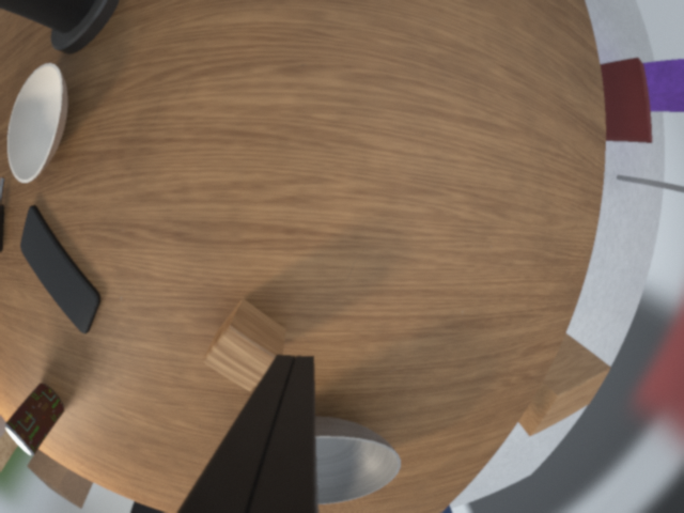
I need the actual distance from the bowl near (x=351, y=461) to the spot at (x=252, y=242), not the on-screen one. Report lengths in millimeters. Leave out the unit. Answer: 288
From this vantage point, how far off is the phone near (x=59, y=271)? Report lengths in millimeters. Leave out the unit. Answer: 159
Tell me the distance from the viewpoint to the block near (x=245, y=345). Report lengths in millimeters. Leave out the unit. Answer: 164
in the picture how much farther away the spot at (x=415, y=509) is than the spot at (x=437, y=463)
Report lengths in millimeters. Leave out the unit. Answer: 76
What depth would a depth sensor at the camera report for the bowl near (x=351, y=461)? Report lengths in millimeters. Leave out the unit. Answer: 264
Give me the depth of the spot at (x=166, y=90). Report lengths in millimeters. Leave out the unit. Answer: 144
